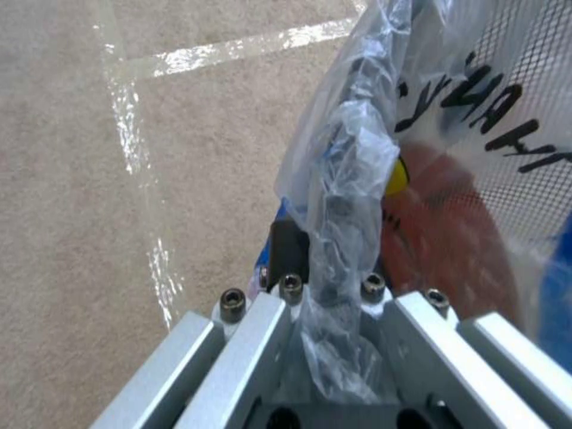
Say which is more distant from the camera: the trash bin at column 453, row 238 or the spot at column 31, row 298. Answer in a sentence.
When the trash bin at column 453, row 238 and the spot at column 31, row 298 are compared by camera distance, the farther is the spot at column 31, row 298.
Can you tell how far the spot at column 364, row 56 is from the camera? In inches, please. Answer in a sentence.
The spot at column 364, row 56 has a depth from the camera of 4.3 inches.
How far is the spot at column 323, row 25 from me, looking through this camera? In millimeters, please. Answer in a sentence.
The distance from the camera to the spot at column 323, row 25 is 704 millimeters.
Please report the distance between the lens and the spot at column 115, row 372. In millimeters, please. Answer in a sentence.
The distance from the camera to the spot at column 115, row 372 is 387 millimeters.
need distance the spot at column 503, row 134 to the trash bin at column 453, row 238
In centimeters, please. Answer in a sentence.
The distance of the spot at column 503, row 134 from the trash bin at column 453, row 238 is about 6.6 centimeters.
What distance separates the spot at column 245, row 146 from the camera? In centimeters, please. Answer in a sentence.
Looking through the camera, the spot at column 245, row 146 is about 55.0 centimeters away.
